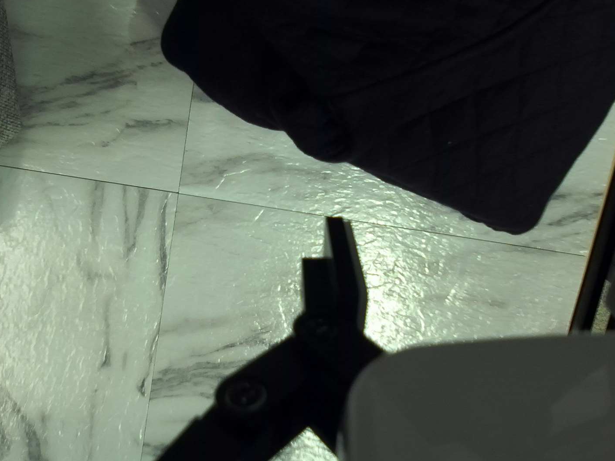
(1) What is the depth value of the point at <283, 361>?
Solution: about 3.9 in
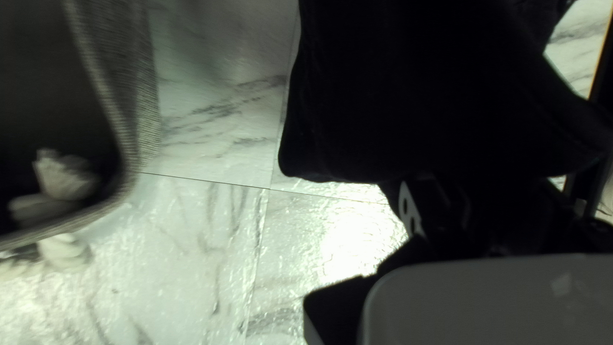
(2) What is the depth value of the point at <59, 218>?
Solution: about 6.9 in
